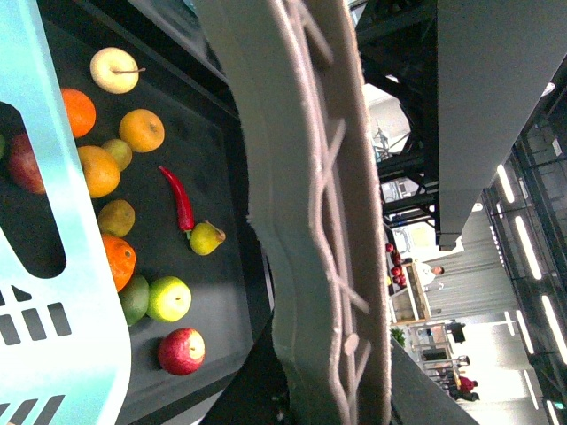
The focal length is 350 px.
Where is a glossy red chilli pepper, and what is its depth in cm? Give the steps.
Pixel: (181, 200)
Edge pixels: (169, 169), (190, 230)
Size in pixels = √((190 - 169)² + (230 - 169)²) = 65 px
Physical size ≈ 14.2 cm
Depth = focal length · physical size / size in pixels = 350 · 14.2 / 65 = 76.5 cm
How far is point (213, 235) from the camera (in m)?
0.774
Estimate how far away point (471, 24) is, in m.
0.262
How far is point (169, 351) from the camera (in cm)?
59.8
